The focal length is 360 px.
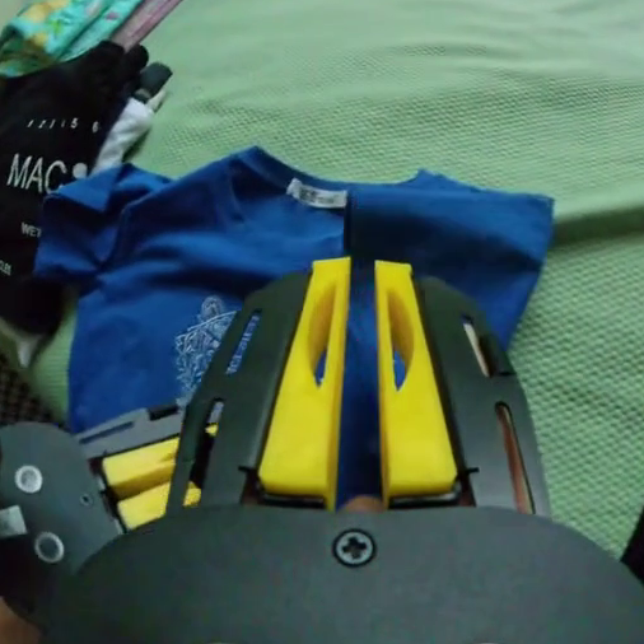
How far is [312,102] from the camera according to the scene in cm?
35.4

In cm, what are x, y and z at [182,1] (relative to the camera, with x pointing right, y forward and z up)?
(-35.9, 59.3, 72.4)

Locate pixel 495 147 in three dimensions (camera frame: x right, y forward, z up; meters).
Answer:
(0.166, 0.291, 0.168)

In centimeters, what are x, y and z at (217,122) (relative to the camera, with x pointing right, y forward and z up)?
(-13.4, 38.4, 23.6)

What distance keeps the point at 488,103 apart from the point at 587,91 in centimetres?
12.4

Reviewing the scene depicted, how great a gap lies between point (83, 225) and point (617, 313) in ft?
1.743

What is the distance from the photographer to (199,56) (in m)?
0.459

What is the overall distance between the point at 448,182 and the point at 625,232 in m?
0.164

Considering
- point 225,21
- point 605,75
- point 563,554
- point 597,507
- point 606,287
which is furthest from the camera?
point 225,21

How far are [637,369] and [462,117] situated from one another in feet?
0.944

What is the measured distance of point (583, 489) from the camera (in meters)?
0.201

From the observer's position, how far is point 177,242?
1.103ft

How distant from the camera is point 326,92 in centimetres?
35.4

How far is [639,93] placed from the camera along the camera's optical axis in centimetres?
24.5

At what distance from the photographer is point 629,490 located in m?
0.186

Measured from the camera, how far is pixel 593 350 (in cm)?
22.0

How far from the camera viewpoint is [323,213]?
31.0cm

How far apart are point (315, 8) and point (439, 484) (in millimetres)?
637

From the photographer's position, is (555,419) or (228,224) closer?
(555,419)

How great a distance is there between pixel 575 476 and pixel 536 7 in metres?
0.606

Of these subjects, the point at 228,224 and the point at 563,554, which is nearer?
the point at 563,554

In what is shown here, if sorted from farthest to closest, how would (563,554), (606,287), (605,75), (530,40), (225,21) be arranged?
1. (225,21)
2. (530,40)
3. (605,75)
4. (606,287)
5. (563,554)

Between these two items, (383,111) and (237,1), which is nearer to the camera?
(383,111)
